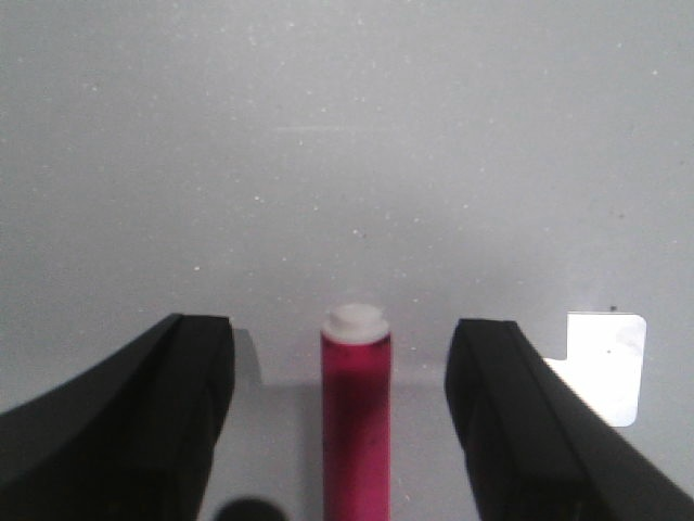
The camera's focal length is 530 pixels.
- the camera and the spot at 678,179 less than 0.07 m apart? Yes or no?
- No
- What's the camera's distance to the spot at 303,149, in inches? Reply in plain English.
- From the viewpoint of this photo, the spot at 303,149 is 4.9 in away.
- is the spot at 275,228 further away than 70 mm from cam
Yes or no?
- Yes
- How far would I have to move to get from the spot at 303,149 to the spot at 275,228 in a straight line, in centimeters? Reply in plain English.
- The distance from the spot at 303,149 to the spot at 275,228 is 2.0 cm.
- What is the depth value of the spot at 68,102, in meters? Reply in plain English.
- In camera coordinates, the spot at 68,102 has a depth of 0.125 m.
